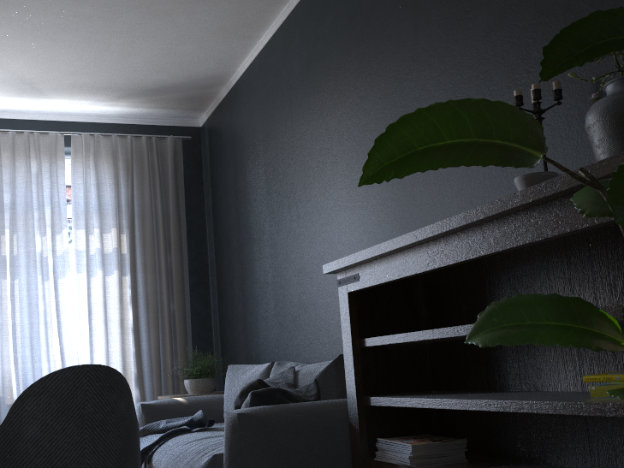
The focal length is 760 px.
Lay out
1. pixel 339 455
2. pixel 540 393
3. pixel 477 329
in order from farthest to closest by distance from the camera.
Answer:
1. pixel 339 455
2. pixel 540 393
3. pixel 477 329

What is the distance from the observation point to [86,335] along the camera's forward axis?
5903mm

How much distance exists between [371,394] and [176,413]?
7.13ft

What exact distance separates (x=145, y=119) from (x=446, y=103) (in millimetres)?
5805

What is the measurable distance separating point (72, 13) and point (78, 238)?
199cm

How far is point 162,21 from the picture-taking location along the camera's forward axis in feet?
16.0

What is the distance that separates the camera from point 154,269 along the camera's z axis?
618cm

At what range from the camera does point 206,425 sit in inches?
170

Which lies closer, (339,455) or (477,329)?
(477,329)

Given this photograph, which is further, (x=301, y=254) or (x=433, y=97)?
(x=301, y=254)

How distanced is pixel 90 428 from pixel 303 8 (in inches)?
117

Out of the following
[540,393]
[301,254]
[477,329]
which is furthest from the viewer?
[301,254]

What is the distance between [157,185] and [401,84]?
3.28 meters

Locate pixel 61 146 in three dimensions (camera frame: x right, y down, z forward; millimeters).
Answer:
(-2046, -714, 6120)

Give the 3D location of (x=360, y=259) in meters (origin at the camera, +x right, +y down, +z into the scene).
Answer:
(0.18, 0.10, 2.89)

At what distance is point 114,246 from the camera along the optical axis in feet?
20.1

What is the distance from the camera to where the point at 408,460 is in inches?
105

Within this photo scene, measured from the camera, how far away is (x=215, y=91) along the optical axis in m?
6.16

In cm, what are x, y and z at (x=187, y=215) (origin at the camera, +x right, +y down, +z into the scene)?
(-109, -17, 661)

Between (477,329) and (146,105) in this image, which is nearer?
(477,329)

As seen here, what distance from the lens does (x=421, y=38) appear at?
3.39m

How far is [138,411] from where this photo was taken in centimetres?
489

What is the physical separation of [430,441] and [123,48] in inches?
142
